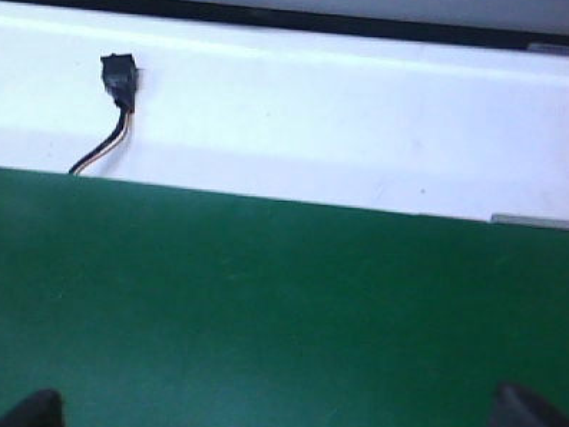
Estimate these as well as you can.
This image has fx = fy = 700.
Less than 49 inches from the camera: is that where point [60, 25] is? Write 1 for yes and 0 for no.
1
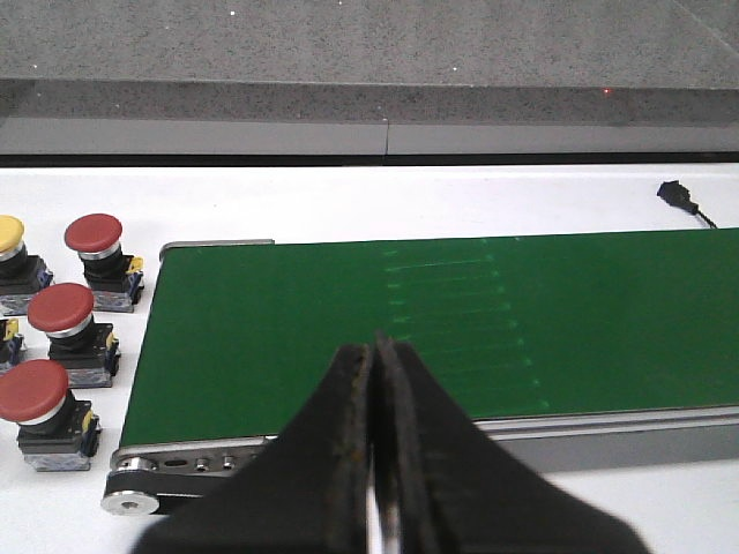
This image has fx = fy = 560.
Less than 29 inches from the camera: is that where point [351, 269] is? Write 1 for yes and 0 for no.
1
